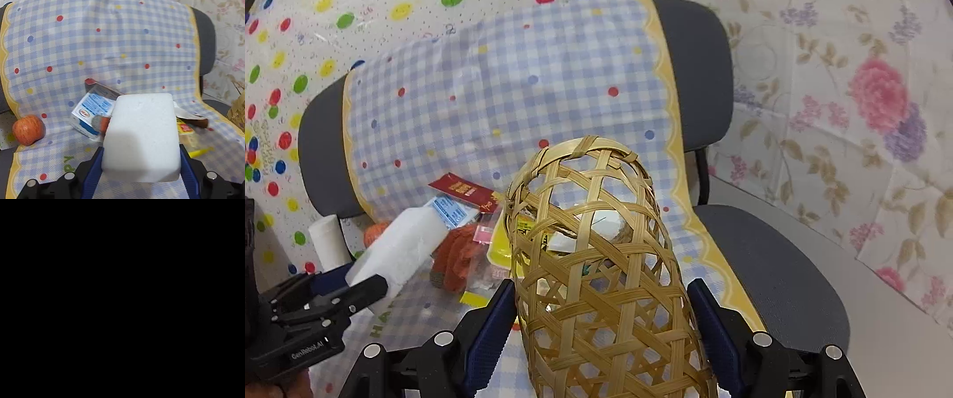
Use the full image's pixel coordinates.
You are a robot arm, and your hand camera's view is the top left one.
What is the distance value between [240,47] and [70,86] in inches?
25.67

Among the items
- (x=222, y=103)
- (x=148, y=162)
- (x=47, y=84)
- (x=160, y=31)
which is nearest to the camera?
(x=148, y=162)

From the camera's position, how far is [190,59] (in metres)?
0.41

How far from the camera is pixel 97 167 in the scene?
0.09 m

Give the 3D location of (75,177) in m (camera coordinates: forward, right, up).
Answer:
(0.069, -0.030, -0.045)

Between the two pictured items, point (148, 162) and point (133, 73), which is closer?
point (148, 162)

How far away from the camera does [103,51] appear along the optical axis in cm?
31.3

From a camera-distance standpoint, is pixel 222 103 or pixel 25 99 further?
pixel 222 103

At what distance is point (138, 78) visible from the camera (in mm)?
373

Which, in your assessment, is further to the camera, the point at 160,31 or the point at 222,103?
the point at 222,103

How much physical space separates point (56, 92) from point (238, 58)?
0.68 metres

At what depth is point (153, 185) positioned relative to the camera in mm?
175

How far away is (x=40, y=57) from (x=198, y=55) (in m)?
0.47

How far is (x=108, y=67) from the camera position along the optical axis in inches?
12.97

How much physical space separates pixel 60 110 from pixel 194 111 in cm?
38.1

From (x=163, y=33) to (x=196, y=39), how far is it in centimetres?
13.9

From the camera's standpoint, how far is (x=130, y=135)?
4.64 inches

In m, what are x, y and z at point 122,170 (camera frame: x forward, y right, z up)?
(0.095, -0.001, -0.054)

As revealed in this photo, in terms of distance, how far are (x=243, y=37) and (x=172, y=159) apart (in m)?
0.63

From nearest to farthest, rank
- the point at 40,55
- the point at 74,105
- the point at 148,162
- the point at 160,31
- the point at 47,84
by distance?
the point at 148,162 < the point at 40,55 < the point at 47,84 < the point at 74,105 < the point at 160,31

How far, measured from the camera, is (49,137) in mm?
296

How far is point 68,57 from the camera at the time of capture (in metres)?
0.28

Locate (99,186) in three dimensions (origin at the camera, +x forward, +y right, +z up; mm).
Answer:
(176, -39, -128)
